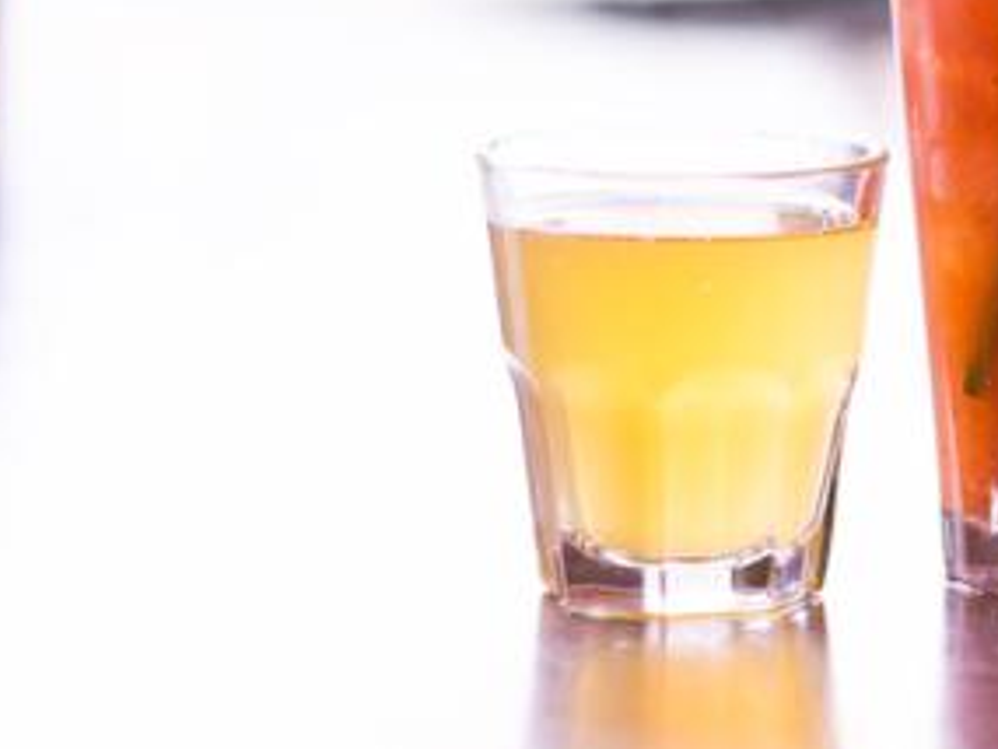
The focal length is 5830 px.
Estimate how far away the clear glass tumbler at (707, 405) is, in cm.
104.4
